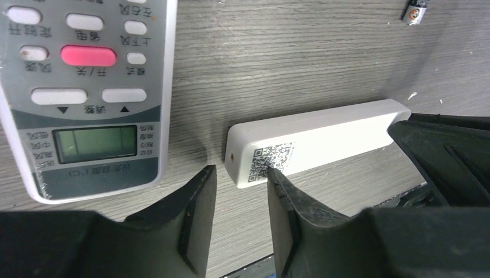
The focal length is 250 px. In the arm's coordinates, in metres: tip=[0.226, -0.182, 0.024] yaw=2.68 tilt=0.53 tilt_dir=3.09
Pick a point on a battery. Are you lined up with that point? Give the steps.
Battery: at (414, 19)
Where the gripper would land: (239, 170)
Error right in the picture ≈ 0.120 m
Error up in the picture ≈ 0.072 m
Picture right, in the arm's axes = (cos(yaw), sin(yaw)) = (cos(2.68), sin(2.68)) = (-0.895, 0.445)
Picture up, in the arm's axes = (-sin(yaw), cos(yaw)) = (-0.445, -0.895)
Move = error right × picture right + error up × picture up = 0.120 × (-0.895, 0.445) + 0.072 × (-0.445, -0.895) = (-0.139, -0.011) m
Goal = tip + move = (0.226, -0.182) + (-0.139, -0.011) = (0.087, -0.193) m
Length of the move = √((-0.139)² + (-0.011)²) = 0.139 m
Lined up (within 0.02 m)? 0.139 ≥ 0.02, so no
